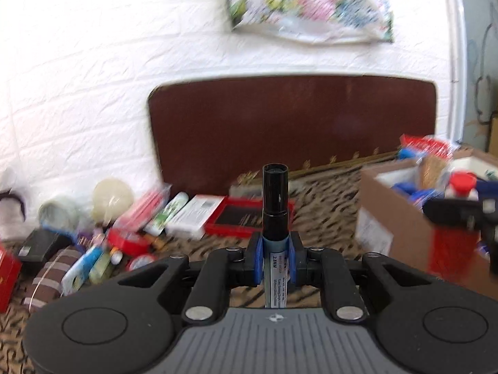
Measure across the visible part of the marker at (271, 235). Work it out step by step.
Real span: about 1.2 cm
Edges: (262, 235), (288, 235)
Apparent span = 288 - 262 = 26 px
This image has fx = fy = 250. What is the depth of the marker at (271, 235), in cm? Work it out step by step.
Distance = focal length * real span / apparent span = 250 * 1.2 / 26 = 11.5 cm
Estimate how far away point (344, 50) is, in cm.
54.5
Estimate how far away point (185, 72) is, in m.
0.47
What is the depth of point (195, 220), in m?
0.43
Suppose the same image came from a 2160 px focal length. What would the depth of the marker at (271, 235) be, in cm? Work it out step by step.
Distance = focal length * real span / apparent span = 2160 * 1.2 / 26 = 99.7 cm
